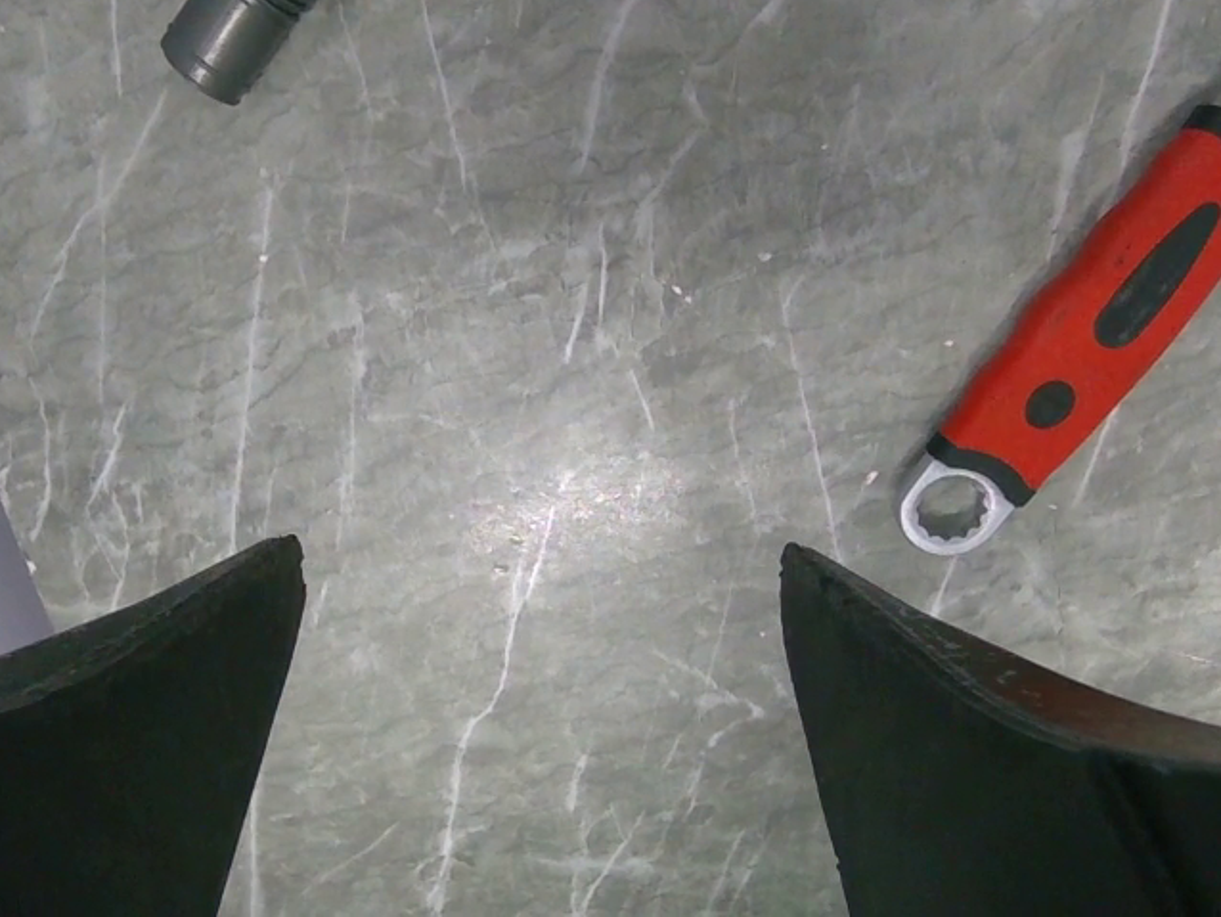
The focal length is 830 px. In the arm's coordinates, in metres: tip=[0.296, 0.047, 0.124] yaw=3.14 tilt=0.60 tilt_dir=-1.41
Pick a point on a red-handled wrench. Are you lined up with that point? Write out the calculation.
Red-handled wrench: at (1107, 314)
Going straight down, the gripper lands at: (596, 411)
Error right in the picture ≈ 0.137 m
Error up in the picture ≈ 0.036 m
Picture right, in the arm's axes = (cos(yaw), sin(yaw)) = (cos(3.14), sin(3.14)) = (-1.000, 0.002)
Picture up, in the arm's axes = (-sin(yaw), cos(yaw)) = (-0.002, -1.000)
Move = error right × picture right + error up × picture up = 0.137 × (-1.000, 0.002) + 0.036 × (-0.002, -1.000) = (-0.137, -0.036) m
New position = tip + move = (0.296, 0.047) + (-0.137, -0.036) = (0.159, 0.011) m
Length of the move = √((-0.137)² + (-0.036)²) = 0.142 m
Lined up (within 0.02 m)? 0.142 ≥ 0.02, so no
